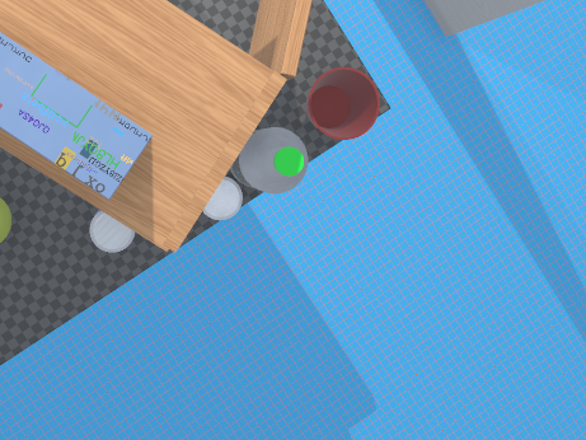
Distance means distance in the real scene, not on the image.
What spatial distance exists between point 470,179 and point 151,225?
1.29m

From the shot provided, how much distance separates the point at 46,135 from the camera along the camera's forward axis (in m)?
0.85

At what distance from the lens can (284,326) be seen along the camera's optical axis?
6.929ft

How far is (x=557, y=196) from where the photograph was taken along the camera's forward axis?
2178 millimetres

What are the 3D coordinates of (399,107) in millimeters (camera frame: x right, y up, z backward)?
(216, 228, -2117)

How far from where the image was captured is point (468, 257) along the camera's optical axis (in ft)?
7.08

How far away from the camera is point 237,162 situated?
1247 millimetres

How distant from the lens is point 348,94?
1.38m

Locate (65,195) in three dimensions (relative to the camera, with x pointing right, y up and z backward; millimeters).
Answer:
(-293, 32, -1341)

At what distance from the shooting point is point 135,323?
81.42 inches

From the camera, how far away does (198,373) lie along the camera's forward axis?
209.3 cm

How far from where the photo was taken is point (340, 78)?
1330 mm

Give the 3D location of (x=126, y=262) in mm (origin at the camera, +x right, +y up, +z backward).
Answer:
(-217, -55, -1359)
